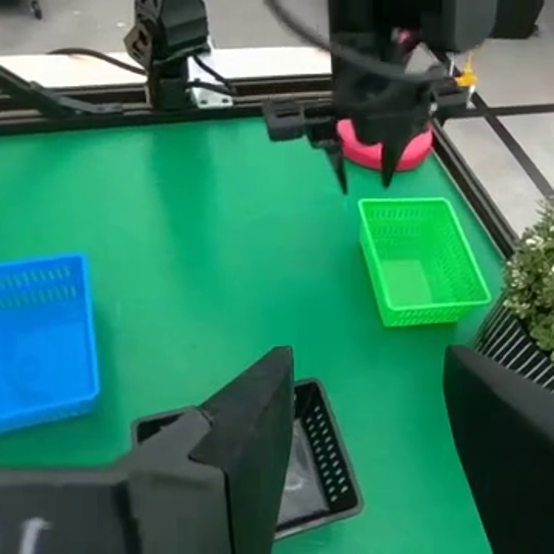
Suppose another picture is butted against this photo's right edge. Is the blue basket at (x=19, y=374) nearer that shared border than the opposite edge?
No

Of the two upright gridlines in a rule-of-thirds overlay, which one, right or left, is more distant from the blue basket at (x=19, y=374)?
Right

